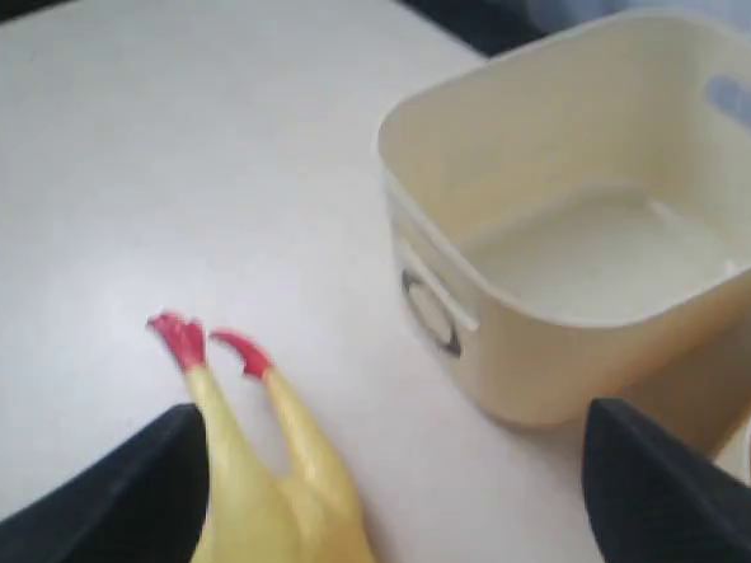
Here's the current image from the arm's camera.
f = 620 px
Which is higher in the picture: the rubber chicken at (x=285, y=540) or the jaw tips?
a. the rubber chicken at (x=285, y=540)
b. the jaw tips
b
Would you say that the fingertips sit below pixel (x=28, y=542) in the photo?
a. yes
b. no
b
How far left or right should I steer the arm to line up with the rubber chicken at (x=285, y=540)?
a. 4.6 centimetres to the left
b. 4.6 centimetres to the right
a
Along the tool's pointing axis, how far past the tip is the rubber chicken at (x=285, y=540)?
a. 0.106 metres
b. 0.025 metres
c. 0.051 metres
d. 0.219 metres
a
